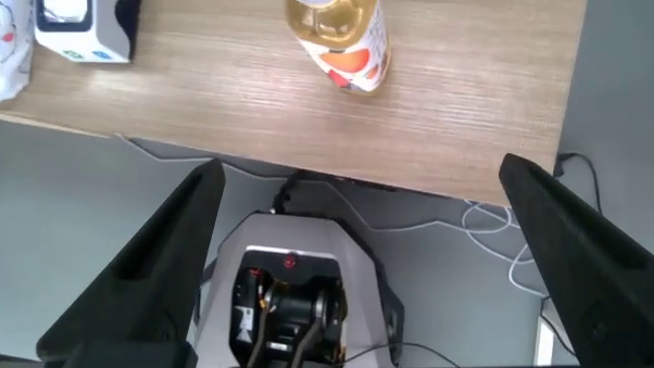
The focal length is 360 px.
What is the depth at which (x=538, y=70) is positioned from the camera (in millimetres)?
341

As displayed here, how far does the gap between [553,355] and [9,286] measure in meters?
1.963

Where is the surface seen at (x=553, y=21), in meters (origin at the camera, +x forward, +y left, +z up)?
(0.342, -0.223, 0.160)

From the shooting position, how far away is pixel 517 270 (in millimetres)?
1022

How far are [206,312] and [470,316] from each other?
76.1 cm

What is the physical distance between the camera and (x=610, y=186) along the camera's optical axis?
3.148 ft

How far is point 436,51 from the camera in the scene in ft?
1.199

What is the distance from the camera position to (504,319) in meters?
1.019

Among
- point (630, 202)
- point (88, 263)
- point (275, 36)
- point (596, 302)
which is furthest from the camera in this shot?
point (88, 263)

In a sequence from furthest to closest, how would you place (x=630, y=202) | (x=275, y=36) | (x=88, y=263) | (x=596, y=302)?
(x=88, y=263)
(x=630, y=202)
(x=275, y=36)
(x=596, y=302)

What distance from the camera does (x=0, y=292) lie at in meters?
1.431

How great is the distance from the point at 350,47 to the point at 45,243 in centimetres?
162.7

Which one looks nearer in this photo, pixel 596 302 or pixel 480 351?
pixel 596 302

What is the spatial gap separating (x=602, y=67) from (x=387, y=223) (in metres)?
0.767

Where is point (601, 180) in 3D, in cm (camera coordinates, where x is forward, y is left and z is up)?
(96.7, -76.6, 0.9)

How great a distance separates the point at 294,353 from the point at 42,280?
3.562 ft

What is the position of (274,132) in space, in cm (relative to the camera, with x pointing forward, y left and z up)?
(40.4, 5.9, 5.9)

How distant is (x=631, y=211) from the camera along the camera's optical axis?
93.9cm

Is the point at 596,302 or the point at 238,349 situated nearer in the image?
the point at 596,302

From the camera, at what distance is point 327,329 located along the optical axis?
1.036 m

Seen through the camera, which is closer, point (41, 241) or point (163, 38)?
point (163, 38)

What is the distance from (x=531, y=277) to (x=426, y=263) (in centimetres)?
29.9

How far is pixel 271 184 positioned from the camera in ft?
3.796
